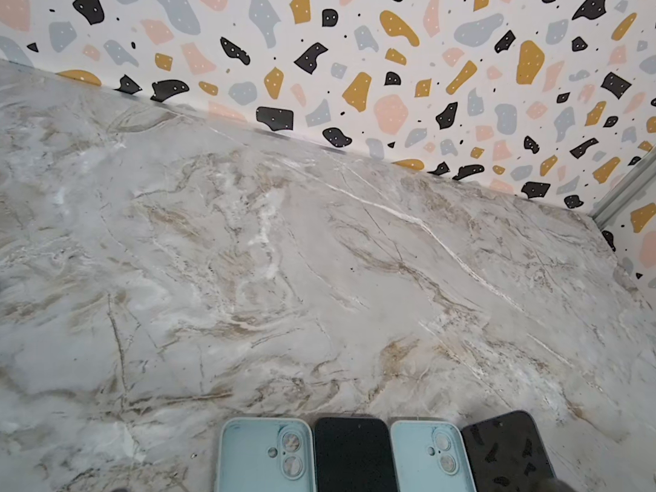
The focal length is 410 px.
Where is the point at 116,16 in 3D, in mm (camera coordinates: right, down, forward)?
(-257, -258, 524)

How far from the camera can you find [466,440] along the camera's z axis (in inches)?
14.77

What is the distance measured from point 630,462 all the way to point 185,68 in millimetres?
710

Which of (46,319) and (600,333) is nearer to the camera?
(46,319)

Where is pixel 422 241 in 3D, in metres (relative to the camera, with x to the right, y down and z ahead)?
(0.132, -0.003, 0.563)

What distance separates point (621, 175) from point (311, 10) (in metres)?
0.642

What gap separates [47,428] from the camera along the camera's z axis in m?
0.282

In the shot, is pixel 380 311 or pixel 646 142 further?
pixel 646 142

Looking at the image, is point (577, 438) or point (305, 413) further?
point (577, 438)

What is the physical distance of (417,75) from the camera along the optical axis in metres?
0.612

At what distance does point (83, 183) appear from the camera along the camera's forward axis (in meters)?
0.434

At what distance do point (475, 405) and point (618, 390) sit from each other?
0.775 ft

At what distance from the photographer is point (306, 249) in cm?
48.0

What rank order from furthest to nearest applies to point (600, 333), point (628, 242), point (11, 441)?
point (628, 242) > point (600, 333) > point (11, 441)

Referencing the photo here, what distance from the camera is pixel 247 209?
0.488 meters

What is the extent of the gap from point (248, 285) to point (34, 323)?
7.07 inches

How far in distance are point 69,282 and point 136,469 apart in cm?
16.7

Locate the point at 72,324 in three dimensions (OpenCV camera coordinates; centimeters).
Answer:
(-21.0, 6.1, 33.5)

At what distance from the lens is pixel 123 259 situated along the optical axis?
390 millimetres

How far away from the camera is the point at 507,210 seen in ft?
2.287

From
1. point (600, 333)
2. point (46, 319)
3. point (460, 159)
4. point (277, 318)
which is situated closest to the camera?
point (46, 319)

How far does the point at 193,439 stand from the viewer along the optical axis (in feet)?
1.002

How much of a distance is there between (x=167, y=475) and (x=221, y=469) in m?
0.038
